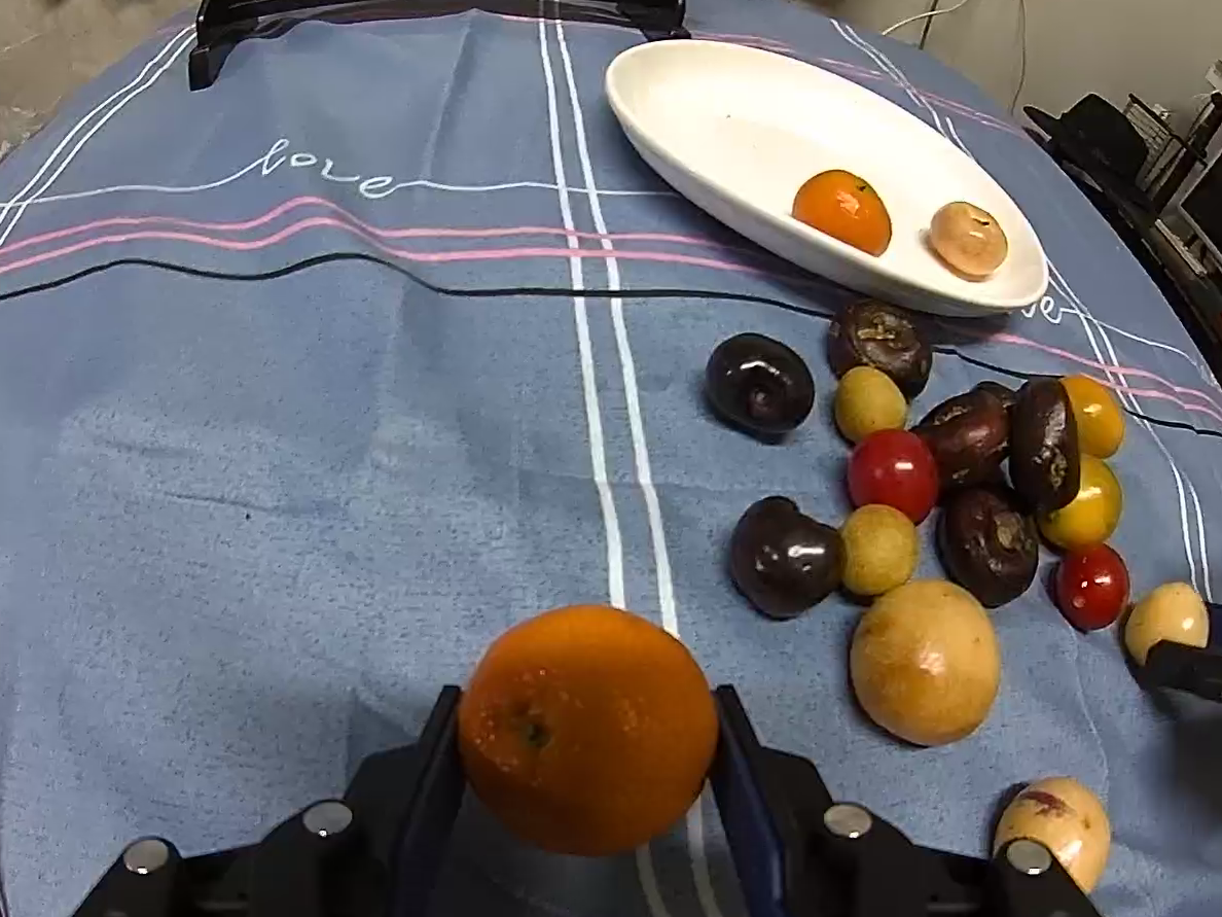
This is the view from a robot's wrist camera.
To be in the horizontal centre of the wrist-camera image, the small tan round fruit at pixel [925, 667] would need to be nudged to the left.
To reach the blue cloth at pixel [205, 532], the small orange mandarin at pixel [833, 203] would have to move horizontally in the image, toward the left.
In the photo, the small orange mandarin appears, relative to the large round orange fruit at pixel [587, 718], more to the right.
Left/right direction to push the white plate at pixel [730, 124] to the blue cloth at pixel [205, 532]: left.
the depth move for the small orange mandarin to reach the small tan round fruit at pixel [925, 667], relative to the camera, is closer
Pushing the large round orange fruit at pixel [587, 718] to the small tan round fruit at pixel [925, 667] moves it, in depth from the camera, farther
